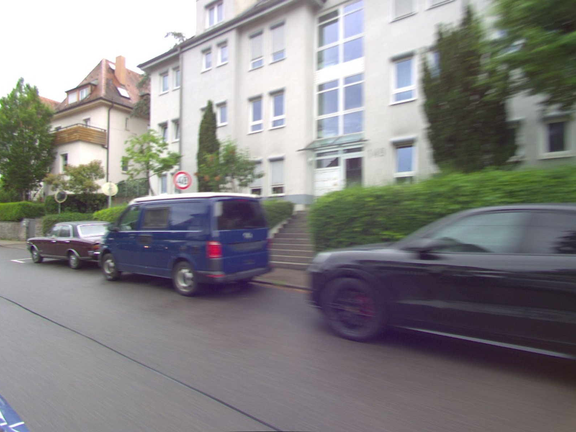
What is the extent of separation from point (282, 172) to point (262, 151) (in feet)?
4.72

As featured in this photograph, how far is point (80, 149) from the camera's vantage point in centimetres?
2468

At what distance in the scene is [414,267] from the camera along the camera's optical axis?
13.2 feet

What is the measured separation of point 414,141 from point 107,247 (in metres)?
9.73

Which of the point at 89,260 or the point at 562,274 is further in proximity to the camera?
the point at 89,260

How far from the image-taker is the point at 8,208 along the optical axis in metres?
22.8

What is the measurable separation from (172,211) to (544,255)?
6153 millimetres

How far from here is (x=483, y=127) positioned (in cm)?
809

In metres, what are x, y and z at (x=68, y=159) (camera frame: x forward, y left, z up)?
(27.76, 17.49, 4.36)

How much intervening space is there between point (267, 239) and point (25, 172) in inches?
978

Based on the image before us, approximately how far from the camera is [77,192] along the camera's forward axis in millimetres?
20900

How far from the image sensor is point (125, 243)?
8.10 m

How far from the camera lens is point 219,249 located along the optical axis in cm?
658

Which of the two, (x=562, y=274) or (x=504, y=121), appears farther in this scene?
(x=504, y=121)

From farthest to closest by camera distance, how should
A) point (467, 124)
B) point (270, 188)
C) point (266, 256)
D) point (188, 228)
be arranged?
1. point (270, 188)
2. point (467, 124)
3. point (266, 256)
4. point (188, 228)

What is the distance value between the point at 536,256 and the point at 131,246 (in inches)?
293

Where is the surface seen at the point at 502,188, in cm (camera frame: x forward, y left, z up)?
(683, -396, 50)

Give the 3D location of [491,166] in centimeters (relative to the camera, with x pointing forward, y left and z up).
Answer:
(821, -451, 106)

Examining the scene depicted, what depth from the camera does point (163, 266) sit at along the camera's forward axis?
23.8 ft

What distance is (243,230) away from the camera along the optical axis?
7.05m

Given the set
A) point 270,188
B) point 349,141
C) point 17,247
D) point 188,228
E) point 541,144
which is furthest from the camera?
point 17,247

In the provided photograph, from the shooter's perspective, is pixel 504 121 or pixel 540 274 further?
pixel 504 121

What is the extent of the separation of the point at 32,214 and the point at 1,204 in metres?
3.93
